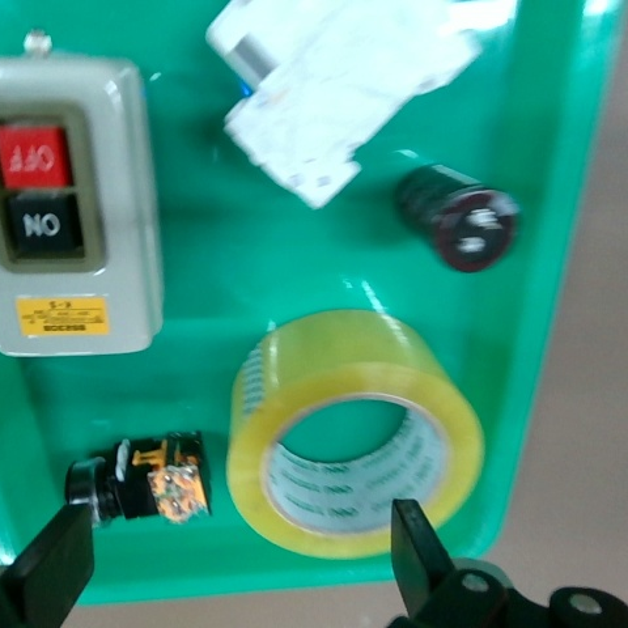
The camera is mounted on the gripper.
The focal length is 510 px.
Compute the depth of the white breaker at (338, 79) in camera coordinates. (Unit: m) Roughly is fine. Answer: 0.16
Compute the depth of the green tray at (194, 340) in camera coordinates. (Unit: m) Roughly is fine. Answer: 0.24
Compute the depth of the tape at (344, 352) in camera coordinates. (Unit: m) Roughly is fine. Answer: 0.21
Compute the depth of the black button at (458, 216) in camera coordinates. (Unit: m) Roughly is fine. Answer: 0.17
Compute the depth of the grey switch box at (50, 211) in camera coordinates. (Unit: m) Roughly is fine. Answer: 0.16
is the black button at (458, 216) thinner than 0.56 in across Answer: Nope
